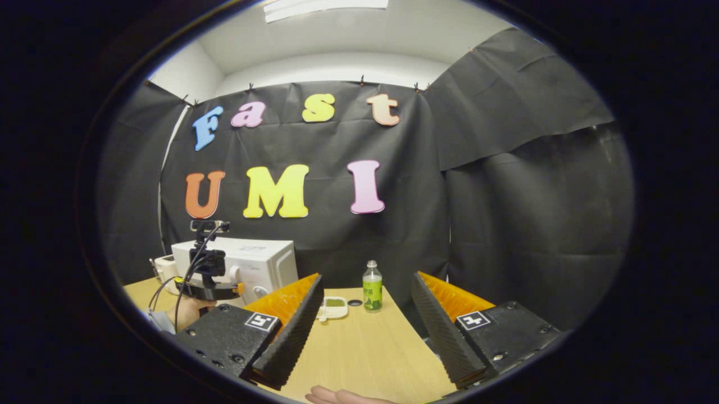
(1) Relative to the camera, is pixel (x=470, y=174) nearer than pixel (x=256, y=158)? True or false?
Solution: True
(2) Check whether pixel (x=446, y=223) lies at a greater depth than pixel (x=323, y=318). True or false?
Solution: True
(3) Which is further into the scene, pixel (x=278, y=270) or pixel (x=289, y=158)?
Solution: Pixel (x=289, y=158)
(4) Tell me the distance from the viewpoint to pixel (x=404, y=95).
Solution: Around 93.6 cm
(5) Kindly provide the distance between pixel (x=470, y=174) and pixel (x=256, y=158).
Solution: Around 103.8 cm
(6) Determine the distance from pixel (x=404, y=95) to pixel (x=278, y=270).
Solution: Around 124.6 cm
